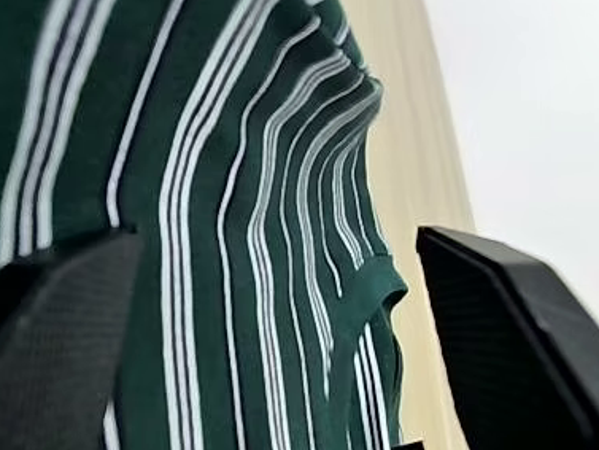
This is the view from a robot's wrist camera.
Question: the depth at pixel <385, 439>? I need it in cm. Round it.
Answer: 25 cm.

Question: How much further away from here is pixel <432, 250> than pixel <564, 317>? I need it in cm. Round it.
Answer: 3 cm.

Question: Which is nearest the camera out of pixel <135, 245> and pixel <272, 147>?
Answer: Pixel <135, 245>.

